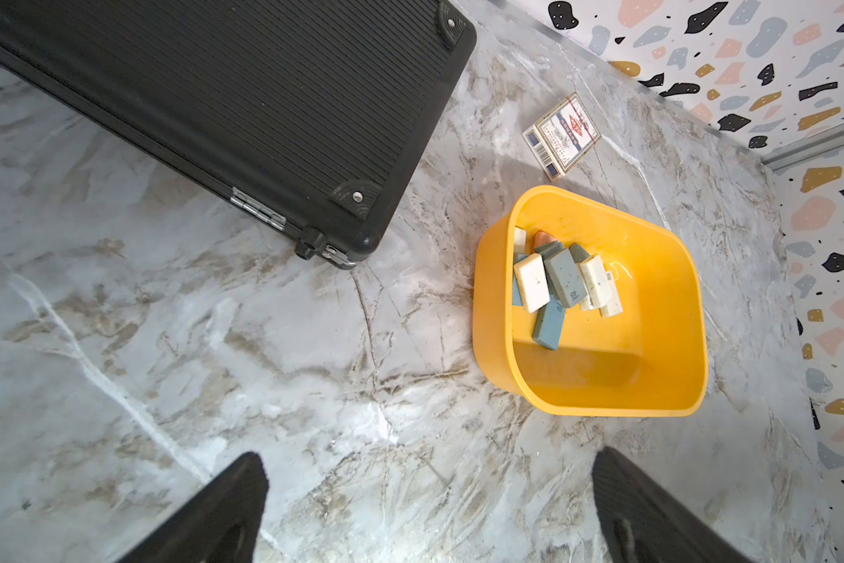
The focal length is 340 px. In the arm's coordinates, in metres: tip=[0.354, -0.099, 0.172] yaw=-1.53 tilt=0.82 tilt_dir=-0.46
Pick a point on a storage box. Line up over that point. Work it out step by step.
Storage box: pixel (580, 373)
Going straight down, the gripper lands at: (325, 403)
Offset right in the image ≈ 0.242 m
Offset up in the image ≈ 0.013 m
Image right, in the arm's axes = (cos(yaw), sin(yaw)) = (cos(-1.53), sin(-1.53)) = (0.041, -0.999)
Image up, in the arm's axes = (-sin(yaw), cos(yaw)) = (0.999, 0.041)
Move = offset right × image right + offset up × image up = 0.242 × (0.041, -0.999) + 0.013 × (0.999, 0.041) = (0.023, -0.241) m
Goal = tip + move = (0.354, -0.099) + (0.023, -0.241) = (0.377, -0.340) m
Distance to move = √(0.023² + (-0.241)²) = 0.242 m
Lined up before the move (within 0.02 m)? 0.242 ≥ 0.02, so no
